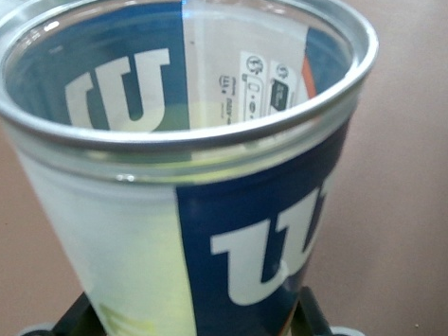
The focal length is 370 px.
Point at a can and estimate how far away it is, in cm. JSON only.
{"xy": [175, 108], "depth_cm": 15.2}
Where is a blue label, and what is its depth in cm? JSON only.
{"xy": [246, 226], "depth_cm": 8.0}
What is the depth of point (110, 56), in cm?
13.0
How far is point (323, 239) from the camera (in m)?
0.291
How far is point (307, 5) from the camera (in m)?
0.116
